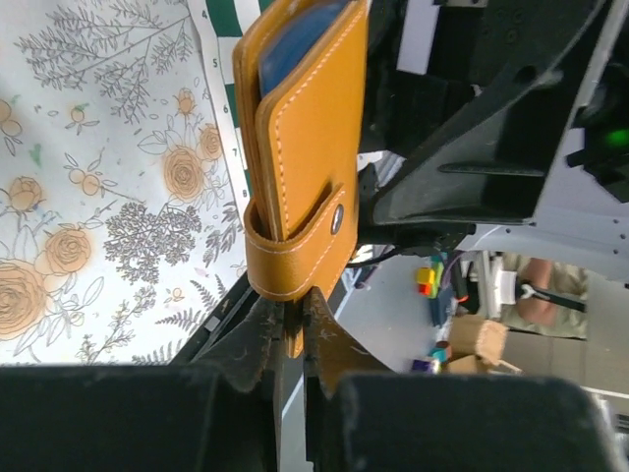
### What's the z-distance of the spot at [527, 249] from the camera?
18.2 inches

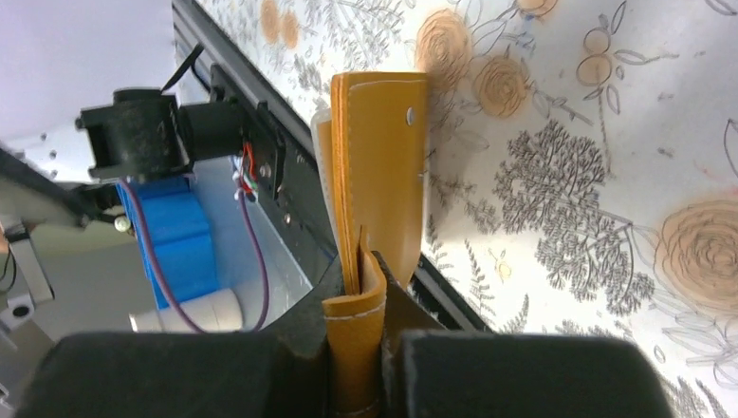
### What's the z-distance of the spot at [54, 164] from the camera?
14.6 inches

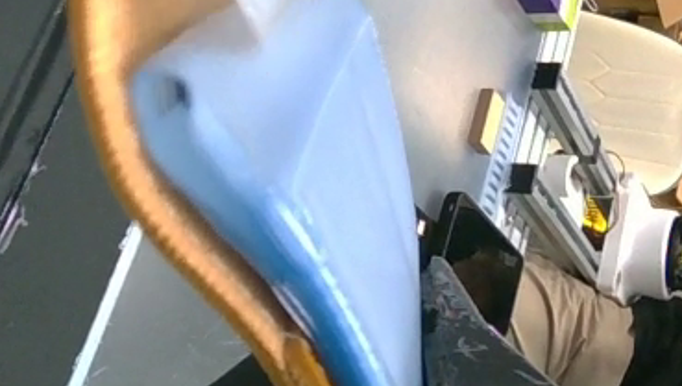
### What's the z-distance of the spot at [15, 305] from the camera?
12.9 inches

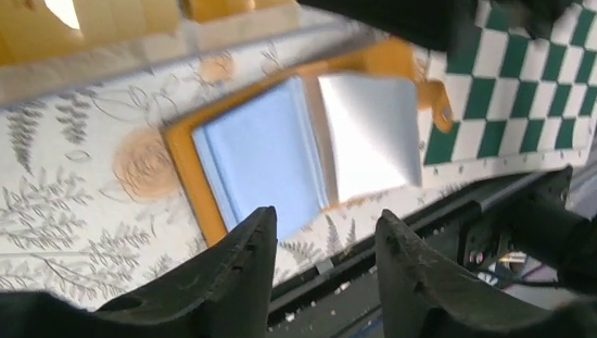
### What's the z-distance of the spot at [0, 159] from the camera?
7.9 inches

